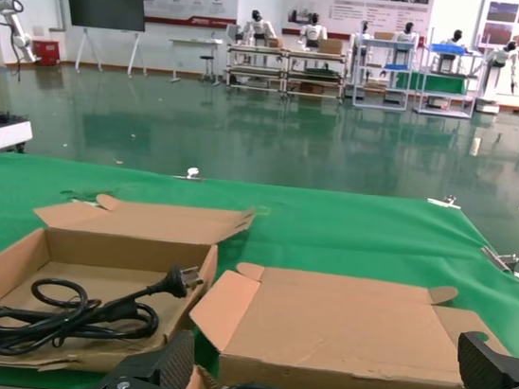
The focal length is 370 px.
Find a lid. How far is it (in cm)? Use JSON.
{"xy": [152, 221], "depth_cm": 61.1}
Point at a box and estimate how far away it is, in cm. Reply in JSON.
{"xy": [332, 340], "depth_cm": 36.9}
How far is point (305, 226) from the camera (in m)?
0.686
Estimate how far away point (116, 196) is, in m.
0.736
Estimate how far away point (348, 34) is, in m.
5.917
